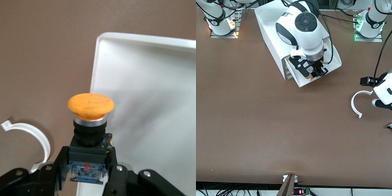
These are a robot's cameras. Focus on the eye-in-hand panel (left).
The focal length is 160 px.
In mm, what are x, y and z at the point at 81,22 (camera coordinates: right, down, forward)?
(-39, -173, 362)

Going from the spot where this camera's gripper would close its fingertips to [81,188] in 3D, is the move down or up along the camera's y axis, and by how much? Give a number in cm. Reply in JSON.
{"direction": "down", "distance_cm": 5.6}

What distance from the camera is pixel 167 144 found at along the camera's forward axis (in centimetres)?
19.1

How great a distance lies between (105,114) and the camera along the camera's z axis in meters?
0.14

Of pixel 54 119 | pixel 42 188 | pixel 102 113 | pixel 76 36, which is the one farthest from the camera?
pixel 54 119

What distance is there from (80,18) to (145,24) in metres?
0.15

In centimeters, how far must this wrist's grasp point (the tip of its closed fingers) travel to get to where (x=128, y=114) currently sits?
6.7

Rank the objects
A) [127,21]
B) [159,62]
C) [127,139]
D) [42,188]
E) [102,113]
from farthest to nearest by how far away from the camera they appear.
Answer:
[127,21] > [127,139] > [159,62] > [102,113] > [42,188]

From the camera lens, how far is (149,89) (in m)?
0.17

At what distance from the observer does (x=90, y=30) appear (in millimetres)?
365

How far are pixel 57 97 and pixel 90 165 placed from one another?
315mm

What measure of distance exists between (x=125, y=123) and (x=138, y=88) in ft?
0.16

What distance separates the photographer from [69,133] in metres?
0.46

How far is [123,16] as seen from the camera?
1.134ft

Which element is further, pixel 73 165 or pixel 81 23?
pixel 81 23

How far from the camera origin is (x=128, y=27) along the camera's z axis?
1.148 feet

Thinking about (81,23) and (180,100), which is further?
(81,23)

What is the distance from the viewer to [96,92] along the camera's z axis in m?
0.19

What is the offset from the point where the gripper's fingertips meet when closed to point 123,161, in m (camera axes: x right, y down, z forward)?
(0.045, 0.027, 0.050)

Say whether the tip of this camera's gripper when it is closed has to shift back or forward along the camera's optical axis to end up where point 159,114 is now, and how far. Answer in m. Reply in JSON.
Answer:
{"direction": "forward", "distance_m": 0.019}

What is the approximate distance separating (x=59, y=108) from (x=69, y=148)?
0.32 meters

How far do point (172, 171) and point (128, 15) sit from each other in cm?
31.2

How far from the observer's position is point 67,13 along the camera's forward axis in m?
0.36

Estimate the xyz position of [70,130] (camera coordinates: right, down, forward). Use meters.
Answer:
(-0.081, 0.093, 0.457)

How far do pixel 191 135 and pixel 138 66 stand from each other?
0.10 m

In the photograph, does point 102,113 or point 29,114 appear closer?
point 102,113

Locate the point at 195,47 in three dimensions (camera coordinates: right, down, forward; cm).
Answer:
(7.7, -4.0, 12.4)
